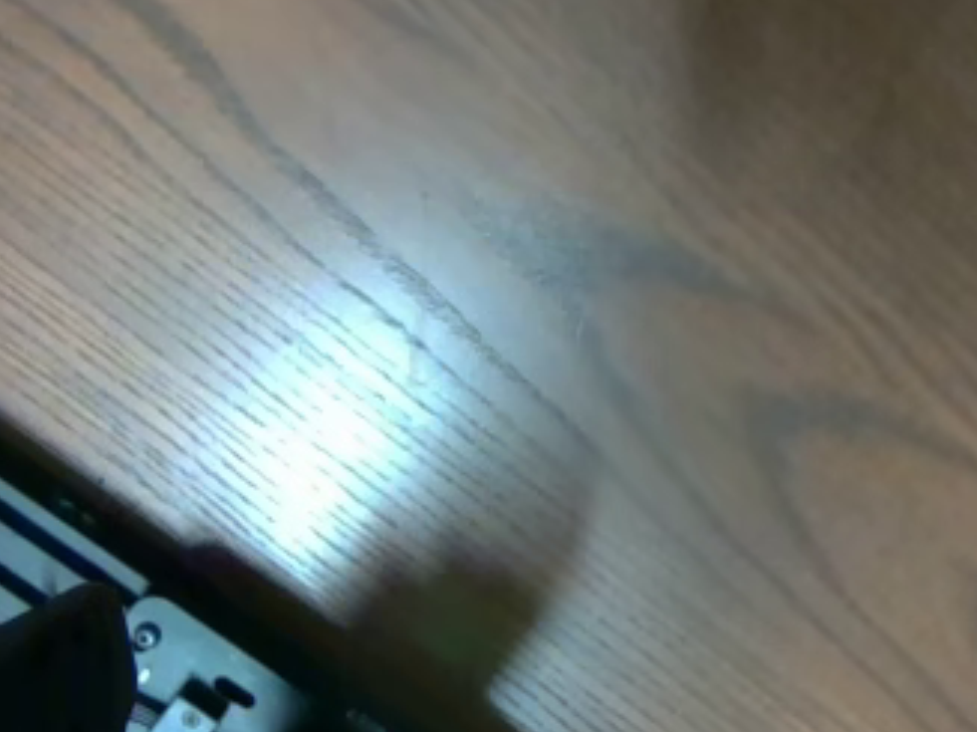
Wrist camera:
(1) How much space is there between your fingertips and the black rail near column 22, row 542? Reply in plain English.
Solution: The gap between the jaw tips and the black rail near column 22, row 542 is about 31.5 cm.
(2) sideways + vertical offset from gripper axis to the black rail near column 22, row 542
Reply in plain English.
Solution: The alignment correction needed for the black rail near column 22, row 542 in the tool frame is 19.9 cm to the left and 15.1 cm down.
